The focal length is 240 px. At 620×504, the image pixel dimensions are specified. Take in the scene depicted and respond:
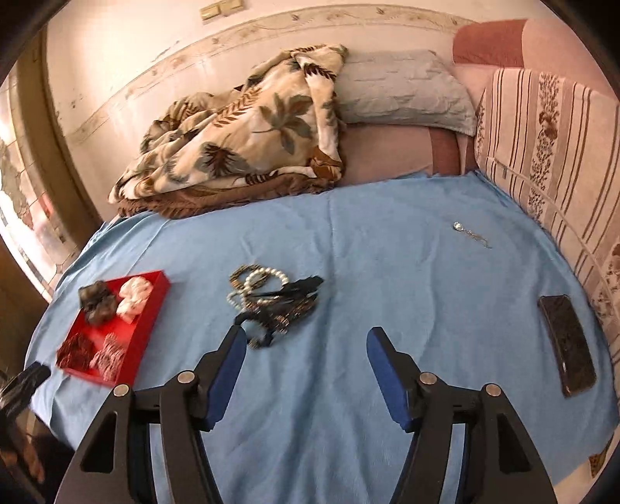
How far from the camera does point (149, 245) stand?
546mm

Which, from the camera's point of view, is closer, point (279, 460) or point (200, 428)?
point (200, 428)

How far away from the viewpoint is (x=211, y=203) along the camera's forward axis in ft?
1.986

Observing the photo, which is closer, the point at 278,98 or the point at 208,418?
the point at 208,418

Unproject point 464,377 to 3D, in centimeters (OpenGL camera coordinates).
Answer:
(17.5, -12.0, -19.8)

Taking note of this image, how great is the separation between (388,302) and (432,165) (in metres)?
0.467

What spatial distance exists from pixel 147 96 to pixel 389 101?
97.6cm

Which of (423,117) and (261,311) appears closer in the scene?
(261,311)

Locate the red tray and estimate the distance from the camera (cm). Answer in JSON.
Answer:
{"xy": [155, 306], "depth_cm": 35.4}

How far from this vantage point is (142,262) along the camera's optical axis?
49.4 centimetres

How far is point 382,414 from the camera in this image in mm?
197

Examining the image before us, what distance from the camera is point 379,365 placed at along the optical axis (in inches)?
3.82

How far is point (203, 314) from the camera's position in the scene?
0.345m

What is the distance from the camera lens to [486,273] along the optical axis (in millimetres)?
289

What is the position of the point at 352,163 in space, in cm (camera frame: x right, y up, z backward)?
(11.9, 26.6, -56.0)

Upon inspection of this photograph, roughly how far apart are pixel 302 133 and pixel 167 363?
54.0 centimetres

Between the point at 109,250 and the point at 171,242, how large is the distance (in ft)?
1.033

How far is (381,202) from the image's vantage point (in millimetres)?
485
